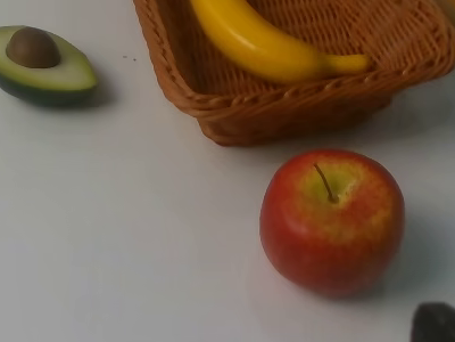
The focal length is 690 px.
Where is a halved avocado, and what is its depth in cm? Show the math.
Pixel: (60, 79)
Endpoints: (25, 100), (48, 31)
Size in the image = √((48 − 25)² + (100 − 31)²) = 73 px
True size ≈ 5.3 cm
Depth = focal length × true size ÷ size in the image = 690 × 5.3 ÷ 73 = 50.1 cm
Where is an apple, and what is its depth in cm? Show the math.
Pixel: (331, 216)
Endpoints: (264, 198), (400, 244)
Size in the image = √((400 − 264)² + (244 − 198)²) = 144 px
True size ≈ 7.6 cm
Depth = focal length × true size ÷ size in the image = 690 × 7.6 ÷ 144 = 36.4 cm
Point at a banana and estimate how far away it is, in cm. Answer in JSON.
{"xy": [283, 59], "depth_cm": 47.5}
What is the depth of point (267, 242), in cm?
39.8
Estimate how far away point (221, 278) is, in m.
0.422
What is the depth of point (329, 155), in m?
0.390
